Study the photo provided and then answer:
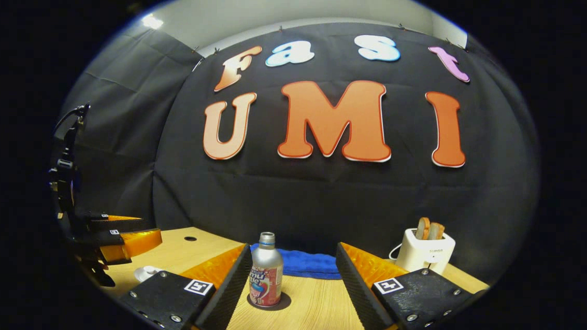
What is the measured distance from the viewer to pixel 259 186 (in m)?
0.526

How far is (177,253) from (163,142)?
0.702 m

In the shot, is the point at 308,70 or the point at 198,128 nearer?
the point at 308,70

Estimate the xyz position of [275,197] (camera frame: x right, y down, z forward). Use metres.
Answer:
(-0.055, 0.115, 0.504)

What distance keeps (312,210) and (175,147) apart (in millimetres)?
730

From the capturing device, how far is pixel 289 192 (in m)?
0.488

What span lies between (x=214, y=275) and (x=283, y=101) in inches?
21.87

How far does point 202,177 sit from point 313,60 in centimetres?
69.5

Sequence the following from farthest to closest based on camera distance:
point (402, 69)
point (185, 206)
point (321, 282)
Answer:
1. point (185, 206)
2. point (402, 69)
3. point (321, 282)

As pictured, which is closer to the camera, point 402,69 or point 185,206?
point 402,69

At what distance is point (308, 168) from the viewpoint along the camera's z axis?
1.543 feet

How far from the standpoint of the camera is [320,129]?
0.462 metres

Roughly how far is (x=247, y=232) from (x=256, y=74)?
0.725m

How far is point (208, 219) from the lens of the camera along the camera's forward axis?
1.958 feet

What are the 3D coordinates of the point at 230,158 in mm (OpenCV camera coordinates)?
(-227, -30, 572)

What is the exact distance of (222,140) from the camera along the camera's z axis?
0.597 m

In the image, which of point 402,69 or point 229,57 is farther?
point 229,57

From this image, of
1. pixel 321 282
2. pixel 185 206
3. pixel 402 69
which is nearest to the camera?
pixel 321 282

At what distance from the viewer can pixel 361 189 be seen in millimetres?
417

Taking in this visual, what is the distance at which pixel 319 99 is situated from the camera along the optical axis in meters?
0.478

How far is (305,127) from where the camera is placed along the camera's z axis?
48.0cm

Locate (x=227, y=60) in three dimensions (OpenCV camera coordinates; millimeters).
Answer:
(-383, -708, 742)

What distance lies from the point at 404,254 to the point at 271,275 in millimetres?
296
